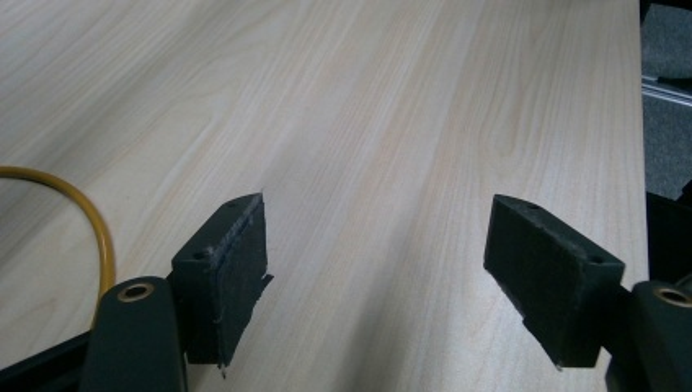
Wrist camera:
the spot at x=527, y=128 camera range: 19.8 cm
the spot at x=408, y=283 z distance from camera: 15.3 cm
distance camera to the spot at x=523, y=170: 18.3 cm
the spot at x=301, y=26 distance from lens: 24.2 cm
